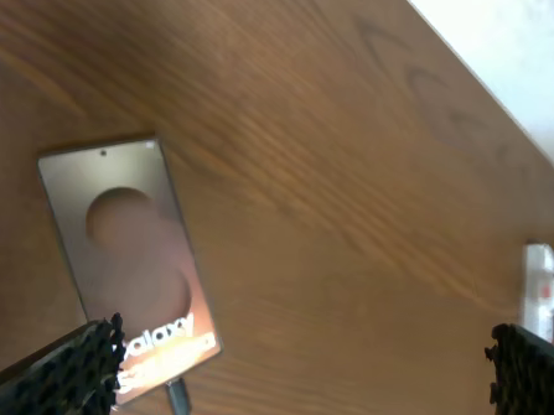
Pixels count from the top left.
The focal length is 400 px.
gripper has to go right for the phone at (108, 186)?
Nope.

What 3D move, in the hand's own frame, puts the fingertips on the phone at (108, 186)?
Left by 13.4 cm; down by 3.1 cm; forward by 16.6 cm.

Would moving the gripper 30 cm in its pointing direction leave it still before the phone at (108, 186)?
Nope.

